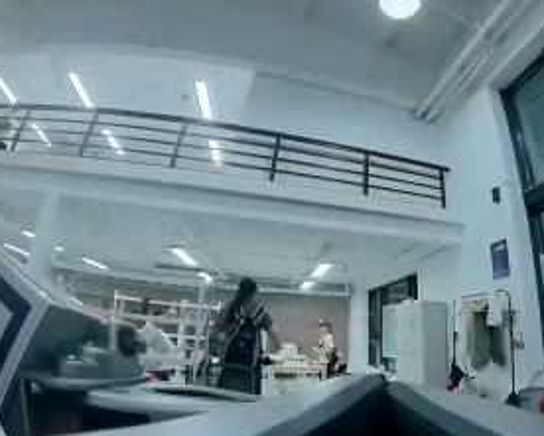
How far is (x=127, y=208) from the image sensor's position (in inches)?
142.51

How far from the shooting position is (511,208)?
241.2 cm

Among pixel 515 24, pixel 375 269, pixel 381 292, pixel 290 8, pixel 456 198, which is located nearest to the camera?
pixel 515 24

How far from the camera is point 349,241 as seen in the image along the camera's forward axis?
13.158ft

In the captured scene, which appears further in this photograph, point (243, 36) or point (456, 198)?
point (243, 36)

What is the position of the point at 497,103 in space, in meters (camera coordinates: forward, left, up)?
(2.925, -2.733, 1.562)

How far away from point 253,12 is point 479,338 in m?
5.20

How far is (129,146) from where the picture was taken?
13.951 ft

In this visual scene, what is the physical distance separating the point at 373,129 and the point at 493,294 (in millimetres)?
2831

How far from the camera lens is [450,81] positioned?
11.252ft

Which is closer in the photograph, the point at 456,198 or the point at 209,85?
the point at 456,198

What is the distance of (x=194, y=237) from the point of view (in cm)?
460.1

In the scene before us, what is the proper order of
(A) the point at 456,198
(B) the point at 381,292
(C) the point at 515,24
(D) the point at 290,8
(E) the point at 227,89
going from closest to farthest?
(C) the point at 515,24
(A) the point at 456,198
(D) the point at 290,8
(E) the point at 227,89
(B) the point at 381,292

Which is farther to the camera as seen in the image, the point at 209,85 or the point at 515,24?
the point at 209,85

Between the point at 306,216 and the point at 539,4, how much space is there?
3638 mm

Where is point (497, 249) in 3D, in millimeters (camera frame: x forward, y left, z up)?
(2549, -2373, -334)

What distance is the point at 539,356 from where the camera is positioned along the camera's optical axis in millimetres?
1875

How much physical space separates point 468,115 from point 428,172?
3.302 ft

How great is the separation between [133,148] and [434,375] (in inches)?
196.00

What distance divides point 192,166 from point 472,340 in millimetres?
3875

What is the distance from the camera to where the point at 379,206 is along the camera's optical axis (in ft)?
10.84

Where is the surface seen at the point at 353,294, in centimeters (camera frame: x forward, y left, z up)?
(644.0, -176.4, -174.8)

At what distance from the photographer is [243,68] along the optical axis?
163.21 inches
